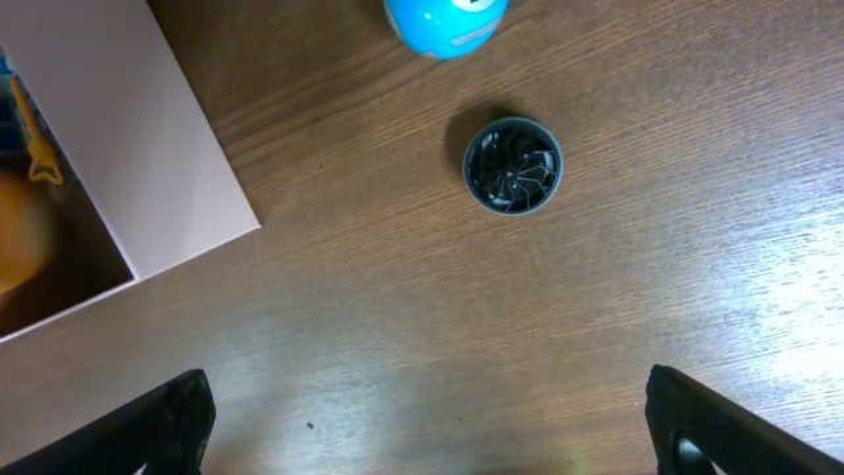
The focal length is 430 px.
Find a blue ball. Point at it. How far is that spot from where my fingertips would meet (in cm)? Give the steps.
Where the fingertips would meet: at (417, 393), depth ≈ 9.5 cm
Blue ball: at (443, 27), depth ≈ 19.3 cm
Ahead = object depth - fingertip depth = 19.3 - 9.5 = 9.8 cm
Right of the fingertips ≈ 1.2 cm
Down from the fingertips ≈ -13.0 cm
Total distance = √(ahead² + right² + down²) = √(9.8² + 1.2² + (-13.0)²) = 16.3 cm
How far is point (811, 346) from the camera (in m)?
0.238
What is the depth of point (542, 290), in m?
0.272
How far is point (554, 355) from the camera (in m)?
0.284
